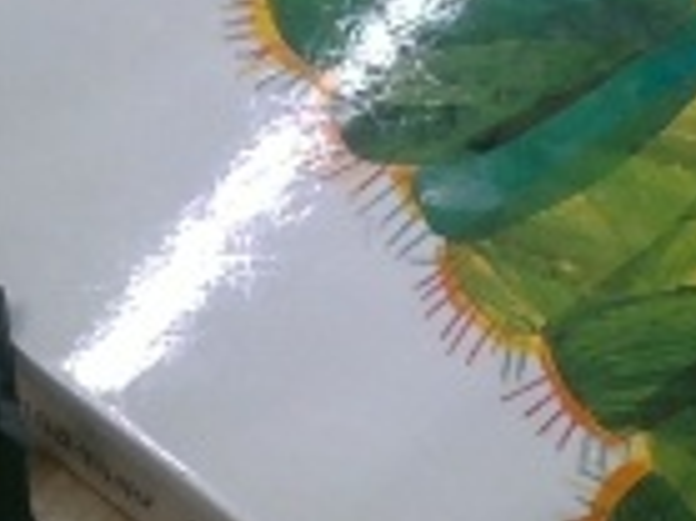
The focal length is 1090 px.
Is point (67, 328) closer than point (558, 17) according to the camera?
Yes

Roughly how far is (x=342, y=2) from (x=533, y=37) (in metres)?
0.02

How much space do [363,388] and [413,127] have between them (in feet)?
0.09

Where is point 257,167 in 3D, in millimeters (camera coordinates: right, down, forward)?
(-9, -9, 108)

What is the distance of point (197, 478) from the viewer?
0.10 meters

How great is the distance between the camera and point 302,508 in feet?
0.31

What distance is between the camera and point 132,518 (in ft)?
0.35

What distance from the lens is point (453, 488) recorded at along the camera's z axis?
98 mm

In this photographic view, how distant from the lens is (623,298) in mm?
107

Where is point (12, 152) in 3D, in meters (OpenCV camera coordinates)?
(-0.032, -0.010, 0.106)

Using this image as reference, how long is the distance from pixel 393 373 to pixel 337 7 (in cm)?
4.0

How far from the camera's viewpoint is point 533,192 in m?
0.11

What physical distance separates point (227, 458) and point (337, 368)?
0.01 meters

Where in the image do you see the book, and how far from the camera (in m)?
[152, 127], 0.108 m

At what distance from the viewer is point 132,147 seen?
107 millimetres

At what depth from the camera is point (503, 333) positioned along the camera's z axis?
105mm
